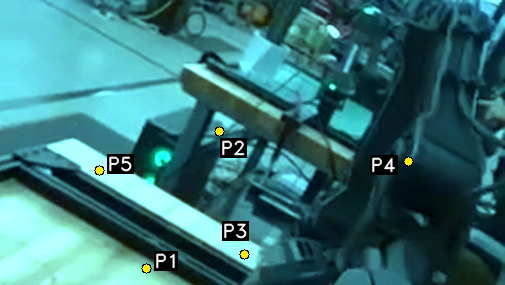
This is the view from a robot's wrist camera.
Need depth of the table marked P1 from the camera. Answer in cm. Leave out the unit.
69

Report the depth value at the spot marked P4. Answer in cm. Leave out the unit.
44

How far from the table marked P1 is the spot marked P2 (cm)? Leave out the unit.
143

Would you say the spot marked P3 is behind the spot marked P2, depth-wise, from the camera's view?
no

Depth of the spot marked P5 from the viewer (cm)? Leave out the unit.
83

